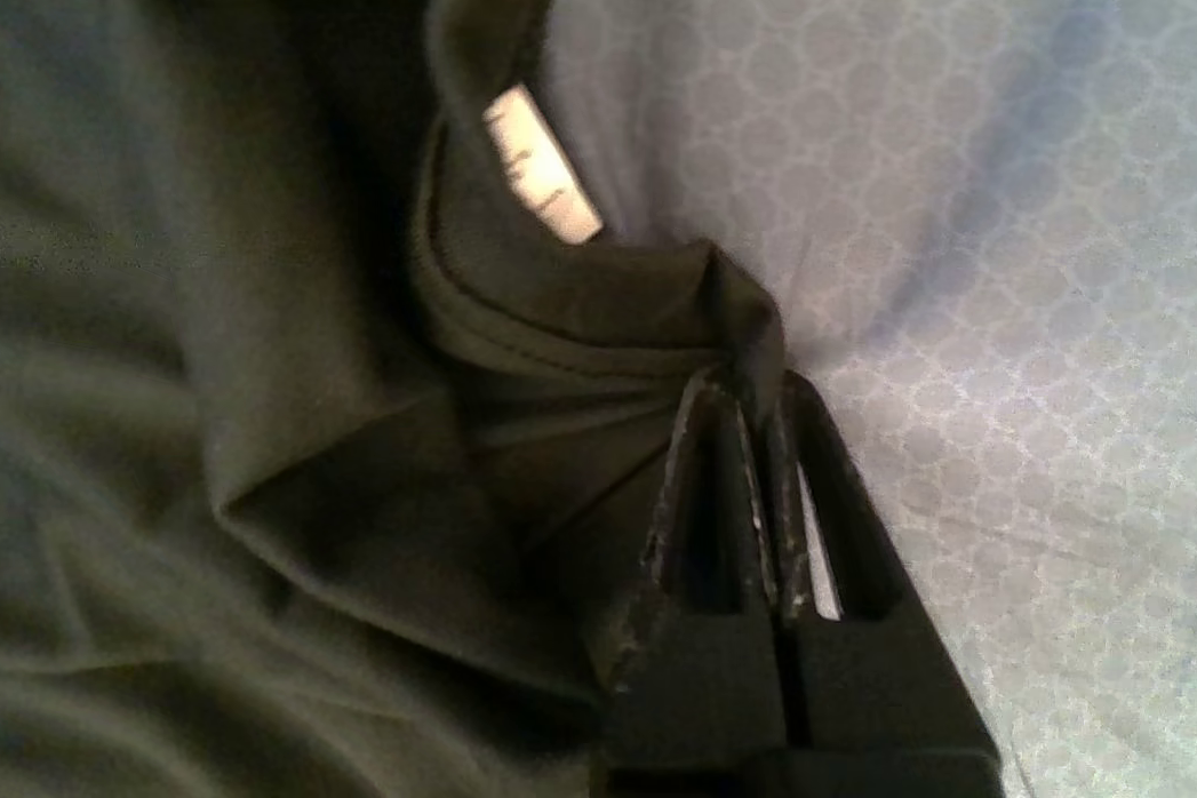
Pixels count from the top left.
How long is the pale label, measured along its longest visible side, in centimetres? Roughly is fine.
Answer: roughly 2 cm
How far is the pale label from me, looking through this camera, in centimetres? Roughly is fine.
Answer: roughly 11 cm
